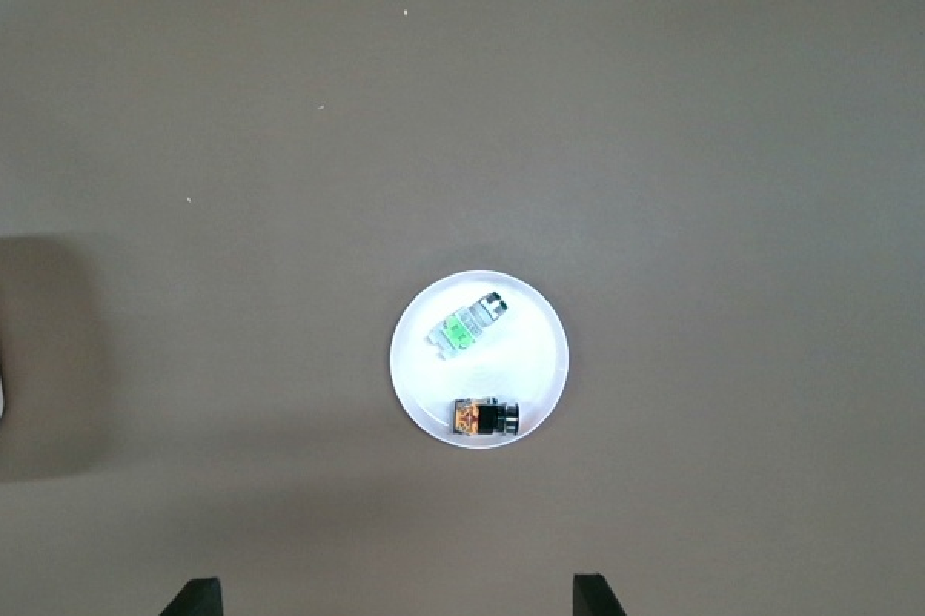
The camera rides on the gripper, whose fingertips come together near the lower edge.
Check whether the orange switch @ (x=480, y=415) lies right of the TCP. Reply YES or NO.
YES.
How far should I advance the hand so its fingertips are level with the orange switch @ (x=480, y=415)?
17.4 in.
